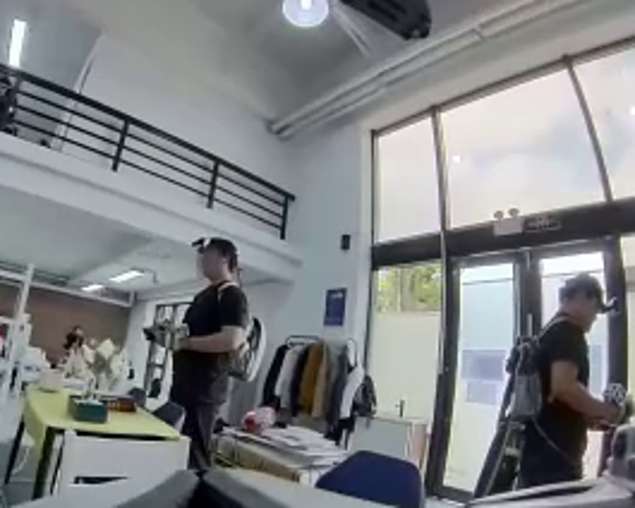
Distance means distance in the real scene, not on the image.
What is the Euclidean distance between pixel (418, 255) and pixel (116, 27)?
4.74 m

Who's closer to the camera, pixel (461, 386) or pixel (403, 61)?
Pixel (461, 386)

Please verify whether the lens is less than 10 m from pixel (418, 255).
Yes

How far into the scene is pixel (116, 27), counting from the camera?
3.86 m

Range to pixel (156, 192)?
3.54 m

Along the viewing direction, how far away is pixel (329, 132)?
5.48 m

